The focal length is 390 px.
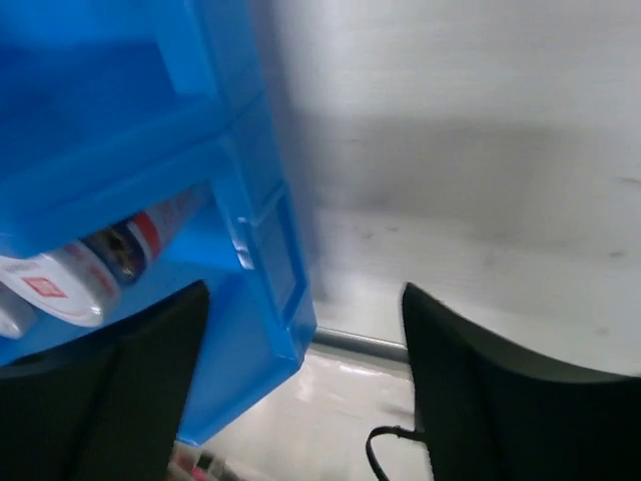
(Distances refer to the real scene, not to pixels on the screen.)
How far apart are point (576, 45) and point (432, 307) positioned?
0.317 feet

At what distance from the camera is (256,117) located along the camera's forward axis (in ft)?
0.47

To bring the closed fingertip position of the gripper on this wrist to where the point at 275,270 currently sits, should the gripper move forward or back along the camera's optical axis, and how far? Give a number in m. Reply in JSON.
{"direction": "forward", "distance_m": 0.035}

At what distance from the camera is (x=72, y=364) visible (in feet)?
0.23

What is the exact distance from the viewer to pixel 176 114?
115 millimetres

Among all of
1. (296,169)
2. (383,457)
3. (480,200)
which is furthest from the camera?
(383,457)

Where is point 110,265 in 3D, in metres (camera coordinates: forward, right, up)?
(0.151, -0.082, -0.007)

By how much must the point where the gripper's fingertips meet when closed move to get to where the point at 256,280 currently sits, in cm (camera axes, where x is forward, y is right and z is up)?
(2.9, -2.3, 0.1)

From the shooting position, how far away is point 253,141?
0.475 feet

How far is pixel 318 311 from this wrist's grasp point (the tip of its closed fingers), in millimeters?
136

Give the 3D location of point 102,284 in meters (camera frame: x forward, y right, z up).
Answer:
(0.149, -0.083, -0.014)

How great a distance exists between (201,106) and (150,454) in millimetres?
97

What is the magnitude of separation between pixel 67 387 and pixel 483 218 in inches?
6.69

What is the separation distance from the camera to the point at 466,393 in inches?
3.24

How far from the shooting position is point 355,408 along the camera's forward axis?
36.5 cm

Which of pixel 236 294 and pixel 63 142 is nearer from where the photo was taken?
pixel 63 142

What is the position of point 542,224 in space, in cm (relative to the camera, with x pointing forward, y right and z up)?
(17.3, 9.9, 1.0)

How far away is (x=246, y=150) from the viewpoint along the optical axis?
0.461 feet

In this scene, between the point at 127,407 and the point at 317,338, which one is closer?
the point at 127,407

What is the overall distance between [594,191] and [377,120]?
0.09 m

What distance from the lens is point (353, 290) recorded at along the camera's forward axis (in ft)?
0.83

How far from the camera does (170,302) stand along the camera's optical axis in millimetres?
117

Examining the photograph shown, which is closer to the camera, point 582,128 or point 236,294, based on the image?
point 582,128

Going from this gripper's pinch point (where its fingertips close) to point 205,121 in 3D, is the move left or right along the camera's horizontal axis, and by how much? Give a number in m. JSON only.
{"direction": "left", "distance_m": 0.029}

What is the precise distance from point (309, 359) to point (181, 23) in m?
0.27

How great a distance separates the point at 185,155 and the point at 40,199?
0.134ft

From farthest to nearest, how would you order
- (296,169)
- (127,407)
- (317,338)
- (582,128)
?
(317,338) → (296,169) → (582,128) → (127,407)
